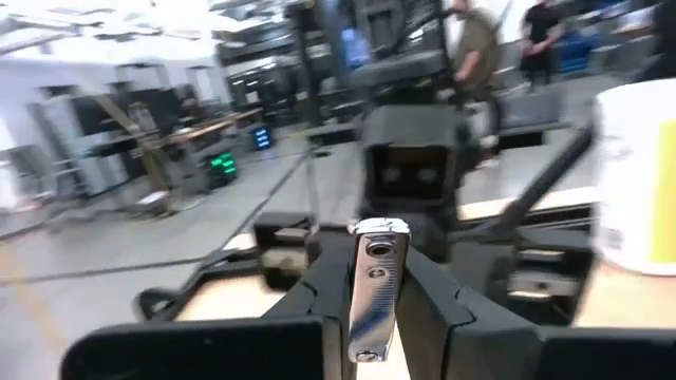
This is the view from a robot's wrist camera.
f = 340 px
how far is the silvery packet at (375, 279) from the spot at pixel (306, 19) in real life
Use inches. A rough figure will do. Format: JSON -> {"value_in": 46}
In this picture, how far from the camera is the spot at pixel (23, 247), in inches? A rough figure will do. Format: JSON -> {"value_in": 153}
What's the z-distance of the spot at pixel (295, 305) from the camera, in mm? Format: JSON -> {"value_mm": 66}
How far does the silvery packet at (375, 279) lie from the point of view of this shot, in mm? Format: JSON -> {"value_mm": 88}
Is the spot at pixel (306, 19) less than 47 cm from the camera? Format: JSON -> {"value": false}
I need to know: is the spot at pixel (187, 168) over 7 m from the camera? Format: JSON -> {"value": false}
